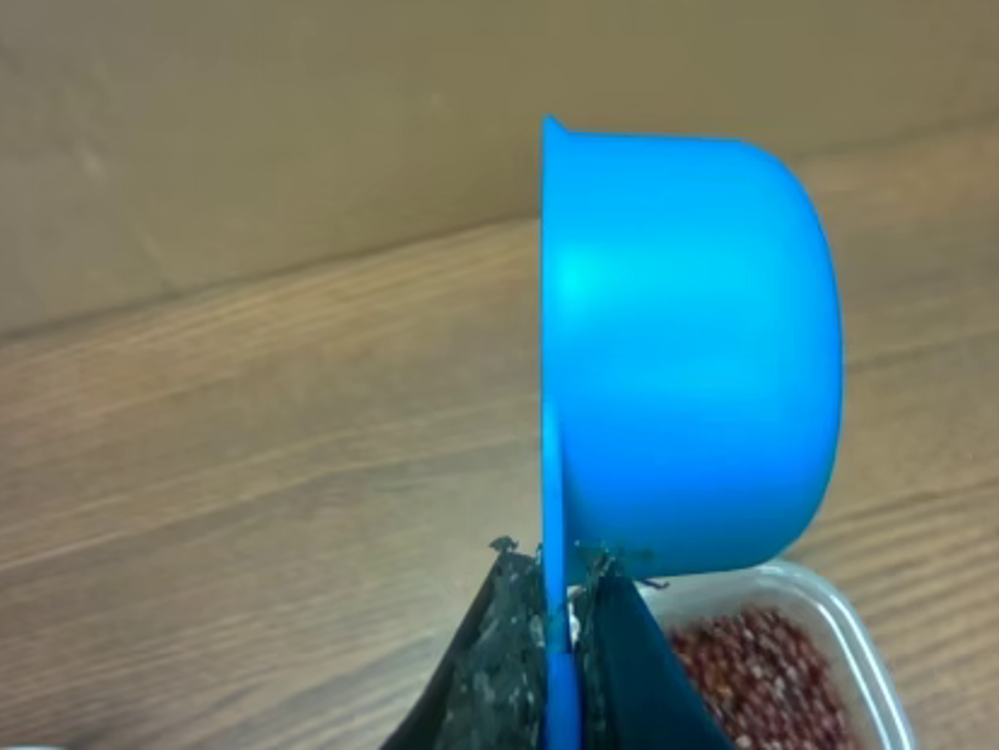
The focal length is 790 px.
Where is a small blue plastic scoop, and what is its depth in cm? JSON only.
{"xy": [691, 293], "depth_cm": 9.9}
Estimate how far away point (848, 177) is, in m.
0.553
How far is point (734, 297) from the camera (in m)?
0.099
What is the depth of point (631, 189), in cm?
10.9
